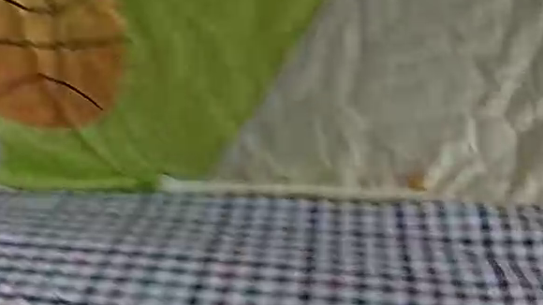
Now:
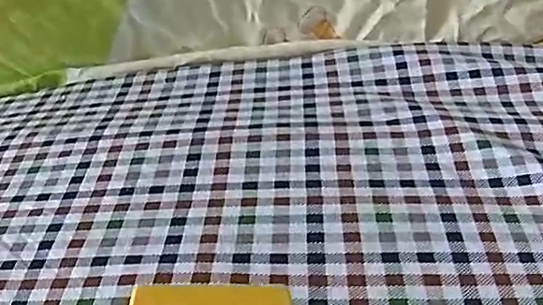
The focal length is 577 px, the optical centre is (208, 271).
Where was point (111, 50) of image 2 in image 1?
[216, 169]
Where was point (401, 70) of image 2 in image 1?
[485, 232]
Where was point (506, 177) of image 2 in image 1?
out of view
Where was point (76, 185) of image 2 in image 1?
out of view
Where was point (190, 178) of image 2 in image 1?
out of view
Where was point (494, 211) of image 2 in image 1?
out of view
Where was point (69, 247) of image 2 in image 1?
out of view
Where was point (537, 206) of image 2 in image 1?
out of view
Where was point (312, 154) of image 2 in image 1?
out of view
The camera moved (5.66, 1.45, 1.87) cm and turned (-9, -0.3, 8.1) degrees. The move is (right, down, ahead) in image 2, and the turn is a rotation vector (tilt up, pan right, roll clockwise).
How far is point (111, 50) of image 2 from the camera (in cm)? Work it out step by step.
Same point in image 1: (216, 169)
Lens distortion: too large to triangulate
Depth ≈ 34.9 cm
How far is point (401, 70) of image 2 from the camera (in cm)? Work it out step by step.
Same point in image 1: (485, 232)
Lens distortion: too large to triangulate
Depth ≈ 30.5 cm
